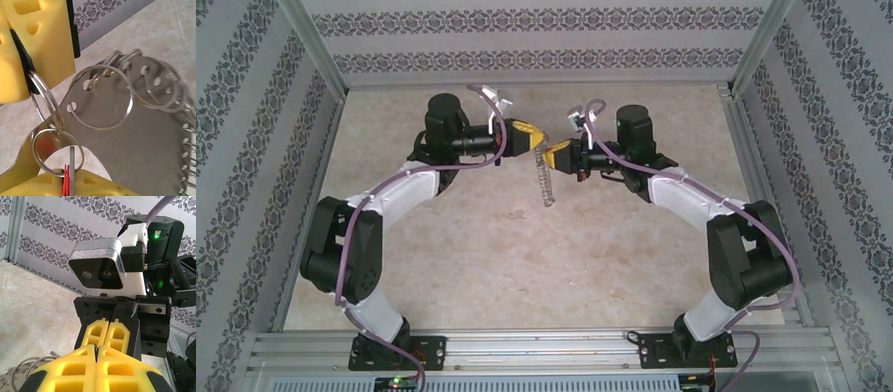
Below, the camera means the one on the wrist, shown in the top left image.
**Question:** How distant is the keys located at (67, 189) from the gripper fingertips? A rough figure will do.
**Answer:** 22 mm.

